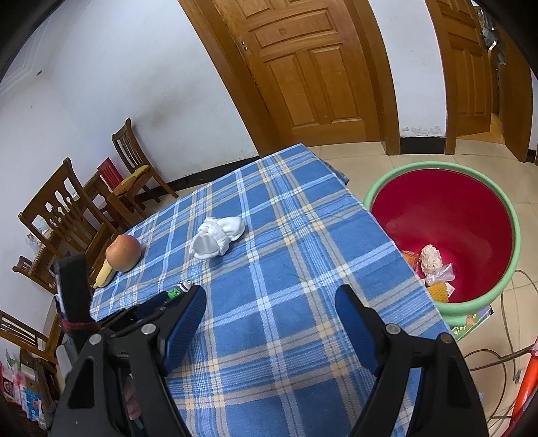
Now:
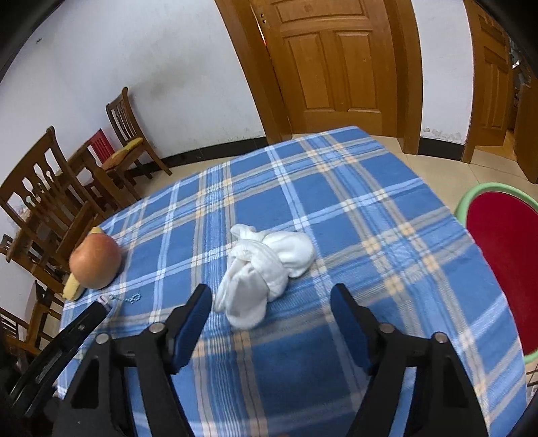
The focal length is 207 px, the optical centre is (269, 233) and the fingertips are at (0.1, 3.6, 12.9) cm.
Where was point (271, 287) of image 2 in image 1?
[218, 243]
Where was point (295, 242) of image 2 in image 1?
[230, 220]
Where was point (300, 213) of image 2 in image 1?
[246, 209]
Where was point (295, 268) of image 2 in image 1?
[233, 235]
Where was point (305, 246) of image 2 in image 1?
[235, 222]
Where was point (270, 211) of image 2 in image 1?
[231, 210]
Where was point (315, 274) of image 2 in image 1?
[247, 239]
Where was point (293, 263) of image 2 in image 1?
[230, 231]
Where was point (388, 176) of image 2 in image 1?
[308, 177]
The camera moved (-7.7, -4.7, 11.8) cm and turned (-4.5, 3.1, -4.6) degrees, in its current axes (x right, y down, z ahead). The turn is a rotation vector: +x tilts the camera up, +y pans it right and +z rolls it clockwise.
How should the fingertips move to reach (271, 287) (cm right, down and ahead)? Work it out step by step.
Match in image 1: (218, 243)
Lens distortion: small
With the camera's turn undone = (218, 243) rotated by (4.5, -3.1, 4.6) degrees = (206, 222)
Parallax in x = 206 − 271 = -65 px
Pixels from centre = 206 − 269 = -63 px
Depth = (focal length × move right − pixels from centre × move ahead) ÷ parallax = (207 × (-7.7) − (-63) × 11.8) ÷ (-65) = (-1593.9 − (-743.4)) ÷ (-65) = -850.5 ÷ (-65) = 13.1 cm
Right of the camera = (x − centre x) × depth ÷ focal length = (271 − 269) × 13.1 ÷ 207 = 0.1 cm
Down from the camera = (y − centre y) × depth ÷ focal length = (287 − 233) × 13.1 ÷ 207 = 3.4 cm
Offset = (right, down, depth) − fingertips = (0.1, 3.4, 13.1) − (0.1, 3.6, 12.9) = (0.0, -0.2, 0.2) cm
Between the fingers? yes
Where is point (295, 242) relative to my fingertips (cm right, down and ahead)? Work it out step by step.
Match in image 1: (230, 220)
Lens distortion: small
With the camera's turn undone = (230, 220) rotated by (4.5, -3.1, 4.6) degrees = (220, 200)
Parallax in x = 220 − 295 = -75 px
Pixels from centre = 220 − 269 = -49 px
Depth = (focal length × move right − pixels from centre × move ahead) ÷ parallax = (207 × (-7.7) − (-49) × 11.8) ÷ (-75) = (-1593.9 − (-578.2)) ÷ (-75) = -1015.7 ÷ (-75) = 13.5 cm
Right of the camera = (x − centre x) × depth ÷ focal length = (295 − 269) × 13.5 ÷ 207 = 1.7 cm
Down from the camera = (y − centre y) × depth ÷ focal length = (242 − 233) × 13.5 ÷ 207 = 0.6 cm
Offset = (right, down, depth) − fingertips = (1.7, 0.6, 13.5) − (0.1, 3.6, 12.9) = (1.6, -3.0, 0.6) cm
Between the fingers? no
